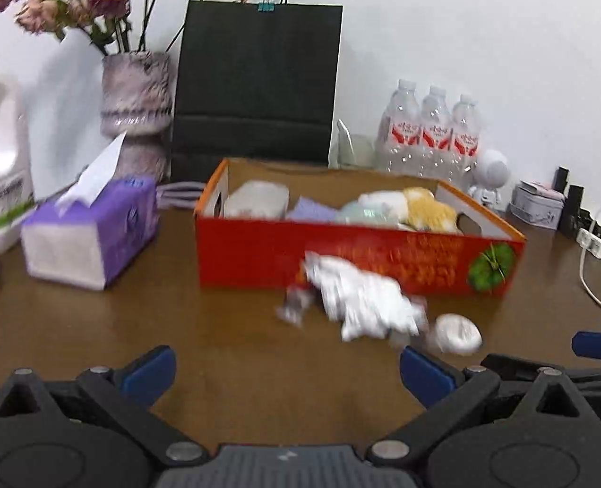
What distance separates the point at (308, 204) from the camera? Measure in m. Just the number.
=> 0.495
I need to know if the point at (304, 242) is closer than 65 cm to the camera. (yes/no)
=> Yes
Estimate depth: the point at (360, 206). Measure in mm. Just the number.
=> 380
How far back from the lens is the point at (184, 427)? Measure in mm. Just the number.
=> 173
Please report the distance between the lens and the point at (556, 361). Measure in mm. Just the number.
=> 247
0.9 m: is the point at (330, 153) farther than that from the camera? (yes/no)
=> No
